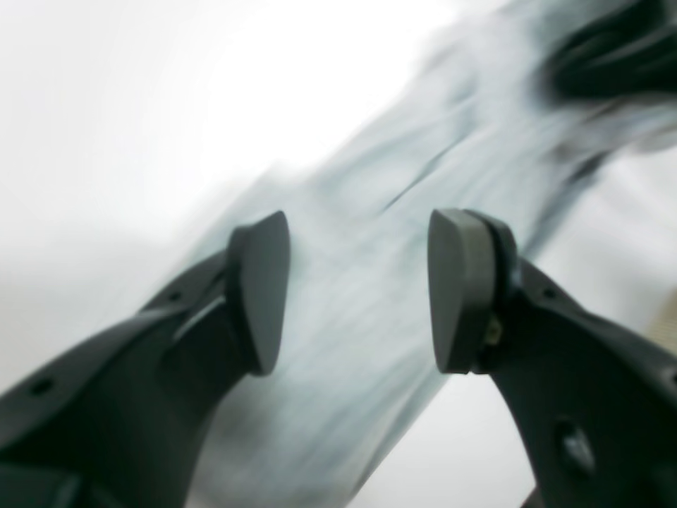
Q1. Would you say the point at (158,202) or the point at (513,302) is farther from the camera?
A1. point at (158,202)

Q2. Estimate how far from the lens the blurred T-shirt at (367,184) is. In centimeters, please. Just the number.
A2. 24.7

Q3. How far from the camera would you say the point at (240,40) is, in centimeters? Just the number.
A3. 24.9

Q4. Looking at this photo, is the point at (353,310) farther from the camera than the point at (190,318)?
A4. Yes.

Q5. Say how far the blurred T-shirt at (367,184) is from the point at (190,318). In centimeters, please. Just the number.
A5. 18.4

Q6. Distance from the point at (240,40) to the point at (603,63), in centimeters? Just the number.
A6. 23.8

Q7. Tell me the distance from the viewpoint to the point at (603,63). In centimeters, please. Just the number.
A7. 24.1

